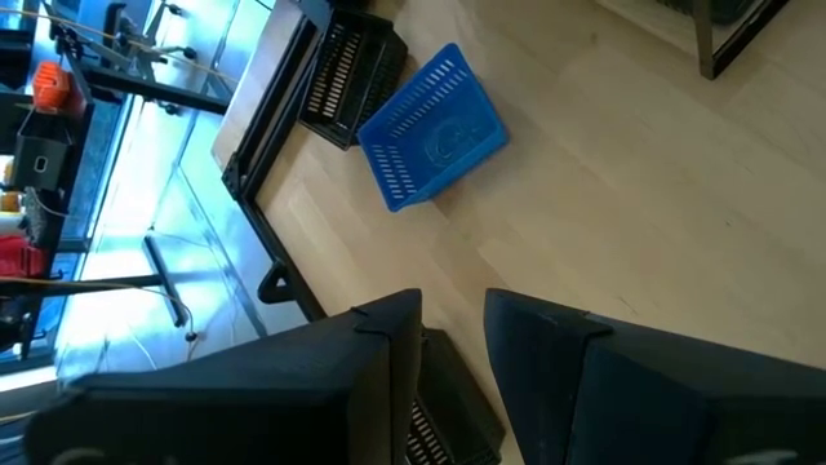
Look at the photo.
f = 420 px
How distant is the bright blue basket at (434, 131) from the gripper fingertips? 42.0 cm
